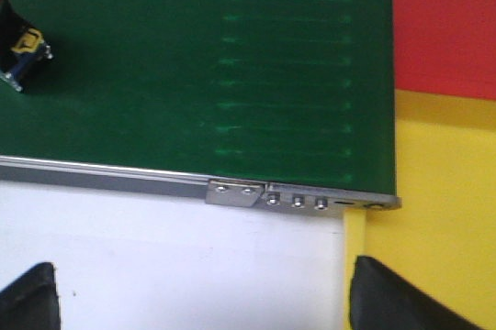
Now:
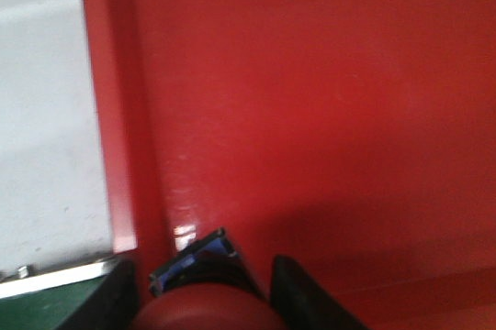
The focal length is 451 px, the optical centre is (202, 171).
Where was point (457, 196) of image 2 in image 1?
out of view
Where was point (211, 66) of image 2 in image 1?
out of view
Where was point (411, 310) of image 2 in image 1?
out of view
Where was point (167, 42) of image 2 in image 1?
out of view
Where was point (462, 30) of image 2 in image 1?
out of view
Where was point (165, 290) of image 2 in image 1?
on the gripper
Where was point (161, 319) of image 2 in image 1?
moved
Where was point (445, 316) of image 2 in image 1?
out of view
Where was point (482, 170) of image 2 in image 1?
out of view
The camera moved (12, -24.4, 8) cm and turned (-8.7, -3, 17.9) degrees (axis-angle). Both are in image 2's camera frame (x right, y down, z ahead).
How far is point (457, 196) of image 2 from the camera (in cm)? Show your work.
Match in image 1: out of view, so can't triangulate
Estimated depth: about 24.2 cm
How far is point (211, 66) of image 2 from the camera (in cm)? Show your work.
Match in image 1: out of view, so can't triangulate
Estimated depth: about 25.6 cm
